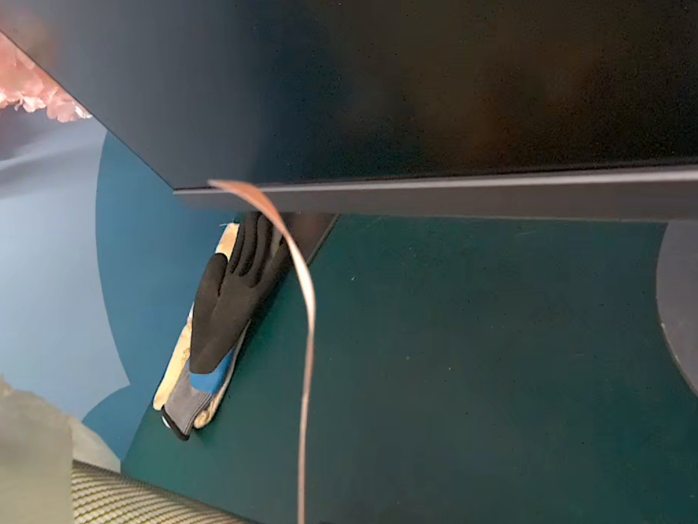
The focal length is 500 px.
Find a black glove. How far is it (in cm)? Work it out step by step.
Pixel: (239, 280)
Endpoints: (191, 349), (272, 228)
Apparent span = √((272 - 191)² + (349 - 228)²) = 146 px
Actual span ≈ 16.6 cm
Depth = focal length × actual span / apparent span = 500 × 16.6 / 146 = 56.8 cm
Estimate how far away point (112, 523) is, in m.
0.198
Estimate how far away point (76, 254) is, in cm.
66.6
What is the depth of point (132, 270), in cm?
70.3
